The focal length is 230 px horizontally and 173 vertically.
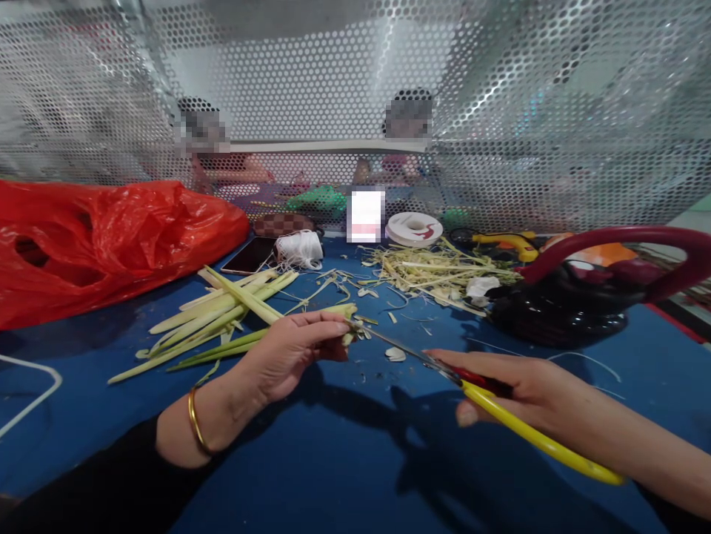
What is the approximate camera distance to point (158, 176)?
106.5cm

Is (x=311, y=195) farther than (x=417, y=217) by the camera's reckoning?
Yes

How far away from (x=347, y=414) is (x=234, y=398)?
0.423 feet

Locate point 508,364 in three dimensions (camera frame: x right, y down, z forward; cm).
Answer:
(11.4, 9.8, 19.7)

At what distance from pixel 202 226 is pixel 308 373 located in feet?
1.185

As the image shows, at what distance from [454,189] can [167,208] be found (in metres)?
0.606

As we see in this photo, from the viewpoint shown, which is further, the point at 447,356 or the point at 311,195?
the point at 311,195

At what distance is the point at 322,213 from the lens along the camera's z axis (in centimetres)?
58.9

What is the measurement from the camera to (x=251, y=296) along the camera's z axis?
0.331m

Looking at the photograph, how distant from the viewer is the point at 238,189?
848 millimetres

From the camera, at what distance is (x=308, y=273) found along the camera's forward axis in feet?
1.439

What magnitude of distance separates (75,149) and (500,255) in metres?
1.944

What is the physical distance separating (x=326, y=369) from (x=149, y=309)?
31.2 cm

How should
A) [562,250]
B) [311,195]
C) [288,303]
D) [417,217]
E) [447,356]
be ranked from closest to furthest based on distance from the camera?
1. [447,356]
2. [562,250]
3. [288,303]
4. [417,217]
5. [311,195]

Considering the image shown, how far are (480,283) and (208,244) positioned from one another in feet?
1.551

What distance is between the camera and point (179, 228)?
1.148 ft

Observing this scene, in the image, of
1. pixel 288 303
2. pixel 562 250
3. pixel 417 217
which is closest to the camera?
pixel 562 250

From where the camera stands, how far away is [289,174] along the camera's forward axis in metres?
0.985

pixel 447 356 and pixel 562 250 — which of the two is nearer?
pixel 447 356

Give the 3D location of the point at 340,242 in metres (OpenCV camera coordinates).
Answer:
(-0.040, -0.079, 0.563)

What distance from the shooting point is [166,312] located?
1.072ft

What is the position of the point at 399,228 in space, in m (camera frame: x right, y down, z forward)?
(0.086, -0.106, 0.497)

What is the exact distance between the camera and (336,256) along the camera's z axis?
0.505 metres
